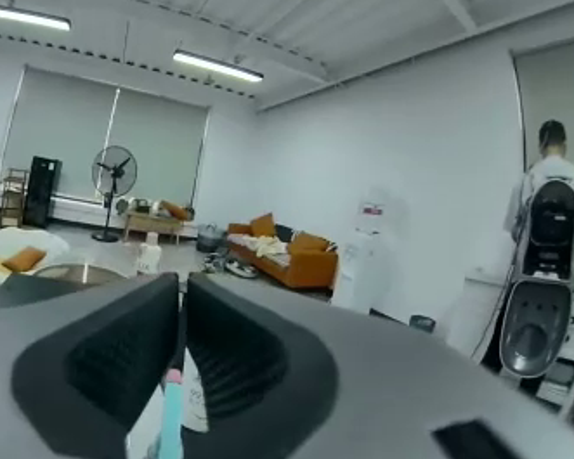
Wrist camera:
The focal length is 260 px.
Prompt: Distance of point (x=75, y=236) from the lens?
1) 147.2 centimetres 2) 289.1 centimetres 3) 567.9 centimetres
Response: 2)

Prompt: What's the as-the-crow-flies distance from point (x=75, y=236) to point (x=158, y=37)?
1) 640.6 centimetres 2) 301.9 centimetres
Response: 2)

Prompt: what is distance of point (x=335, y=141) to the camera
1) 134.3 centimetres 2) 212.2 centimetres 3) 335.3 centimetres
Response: 3)

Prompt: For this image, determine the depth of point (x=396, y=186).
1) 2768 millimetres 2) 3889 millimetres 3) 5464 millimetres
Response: 1)

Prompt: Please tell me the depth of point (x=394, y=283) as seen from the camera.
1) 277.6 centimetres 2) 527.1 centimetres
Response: 1)

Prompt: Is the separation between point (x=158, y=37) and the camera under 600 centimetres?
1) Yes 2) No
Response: 1)

